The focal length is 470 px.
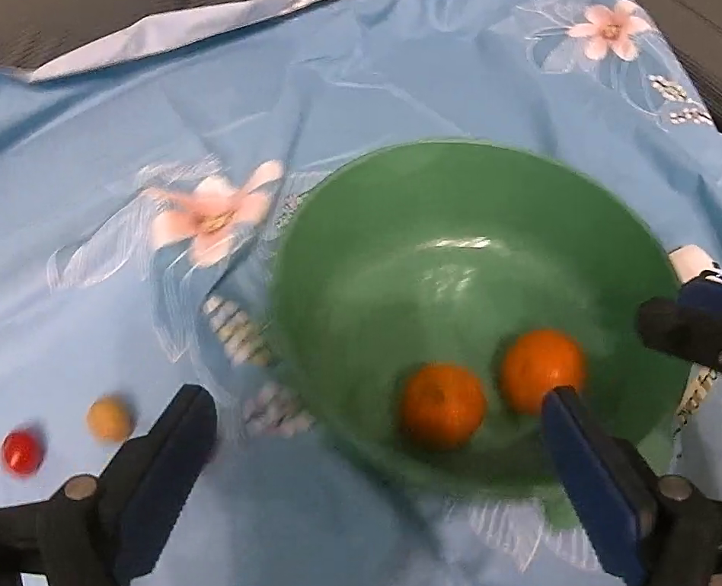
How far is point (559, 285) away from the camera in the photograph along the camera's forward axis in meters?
0.280

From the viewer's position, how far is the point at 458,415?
210mm

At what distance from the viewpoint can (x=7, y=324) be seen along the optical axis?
24.7 centimetres

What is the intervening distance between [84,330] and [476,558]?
0.263 m

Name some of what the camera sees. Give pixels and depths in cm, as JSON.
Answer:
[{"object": "green bowl", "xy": [459, 181], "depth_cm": 27.9}, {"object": "blue cloth", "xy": [307, 74], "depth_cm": 41.7}]

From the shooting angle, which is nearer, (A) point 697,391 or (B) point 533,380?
(B) point 533,380

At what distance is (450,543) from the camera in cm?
19.6

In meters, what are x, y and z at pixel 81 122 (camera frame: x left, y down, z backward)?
(0.302, -0.176, -0.412)

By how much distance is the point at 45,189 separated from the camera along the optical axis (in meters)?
0.347

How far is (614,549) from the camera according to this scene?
65mm

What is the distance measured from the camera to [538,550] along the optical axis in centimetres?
19.4

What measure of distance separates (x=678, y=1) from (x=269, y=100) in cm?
59.4

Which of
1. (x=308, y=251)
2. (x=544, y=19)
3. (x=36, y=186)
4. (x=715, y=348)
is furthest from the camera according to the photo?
(x=544, y=19)

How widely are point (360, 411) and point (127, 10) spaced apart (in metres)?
0.516

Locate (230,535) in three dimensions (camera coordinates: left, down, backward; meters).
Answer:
(0.065, 0.120, -0.202)

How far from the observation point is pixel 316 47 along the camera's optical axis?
0.435 m

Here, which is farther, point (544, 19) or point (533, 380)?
point (544, 19)

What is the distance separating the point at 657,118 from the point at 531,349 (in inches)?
16.09
